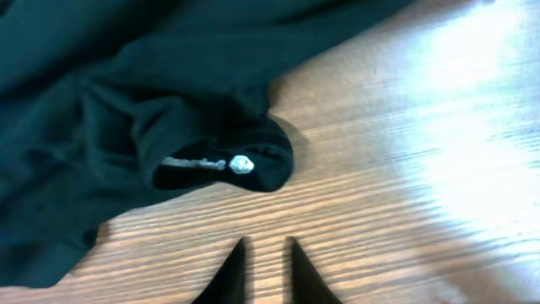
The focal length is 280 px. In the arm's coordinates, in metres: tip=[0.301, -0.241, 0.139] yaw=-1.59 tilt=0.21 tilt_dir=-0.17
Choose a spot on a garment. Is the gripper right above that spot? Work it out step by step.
Garment: pixel (136, 78)
Going straight down, the gripper lands at: (264, 154)
Gap right in the image ≈ -0.103 m
Gap up in the image ≈ 0.058 m
Image right, in the arm's axes = (cos(yaw), sin(yaw)) = (cos(-1.59), sin(-1.59)) = (-0.019, -1.000)
Image up, in the arm's axes = (-sin(yaw), cos(yaw)) = (1.000, -0.019)
Move = gap right * image right + gap up * image up = -0.103 * (-0.019, -1.000) + 0.058 * (1.000, -0.019) = (0.060, 0.102) m
Goal = tip + move = (0.301, -0.241) + (0.060, 0.102) = (0.361, -0.139) m
Length of the move = sqrt(0.060^2 + 0.102^2) = 0.118 m
Lined up (within 0.02 m)? 0.118 >= 0.02, so no
